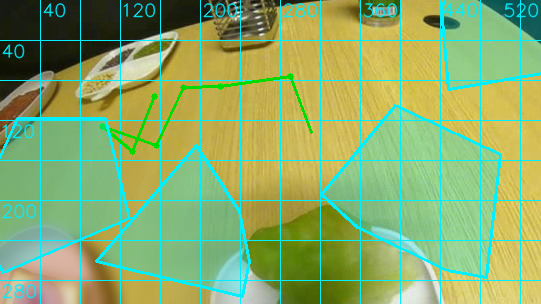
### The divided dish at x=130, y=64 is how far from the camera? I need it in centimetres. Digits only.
48.5

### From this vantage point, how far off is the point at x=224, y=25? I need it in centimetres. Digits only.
43.6

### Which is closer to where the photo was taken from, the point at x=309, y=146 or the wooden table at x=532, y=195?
wooden table at x=532, y=195

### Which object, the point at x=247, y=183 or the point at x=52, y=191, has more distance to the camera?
point at x=52, y=191

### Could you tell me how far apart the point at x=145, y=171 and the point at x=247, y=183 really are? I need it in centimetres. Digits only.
11.6

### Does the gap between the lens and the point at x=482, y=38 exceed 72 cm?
No

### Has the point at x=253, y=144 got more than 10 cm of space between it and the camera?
Yes

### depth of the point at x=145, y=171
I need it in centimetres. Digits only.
31.6

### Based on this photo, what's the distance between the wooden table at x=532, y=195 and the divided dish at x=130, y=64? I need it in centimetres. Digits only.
55.4

